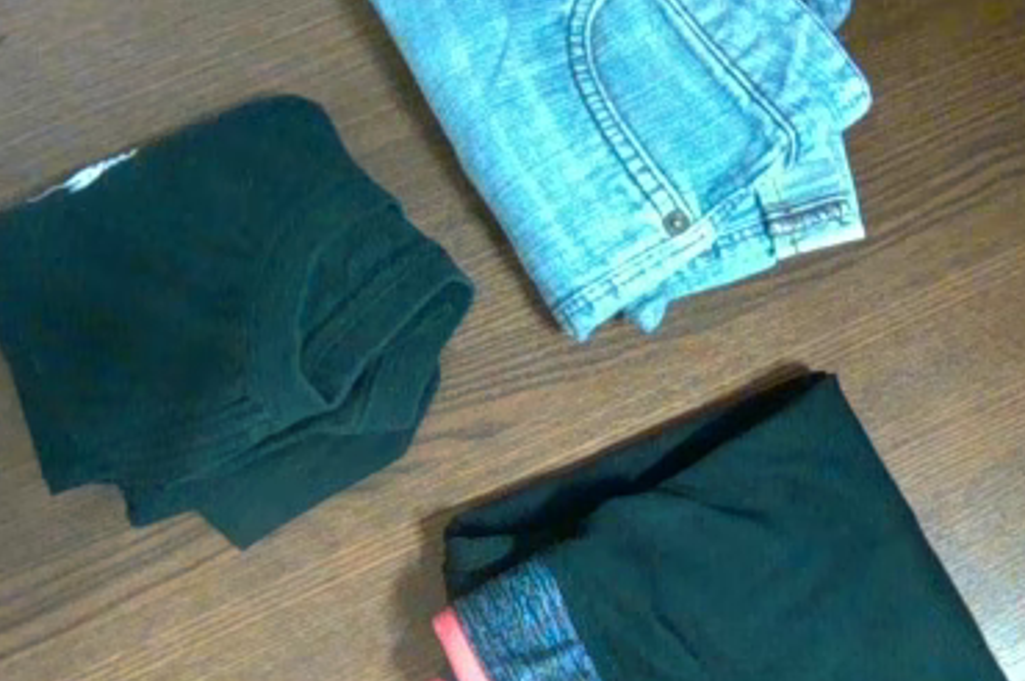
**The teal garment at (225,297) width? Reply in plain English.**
I'd estimate 16.2 cm.

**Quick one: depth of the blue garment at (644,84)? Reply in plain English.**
35.3 cm from the camera.

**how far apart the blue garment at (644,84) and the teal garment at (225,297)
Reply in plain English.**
Estimated: 18.1 cm.

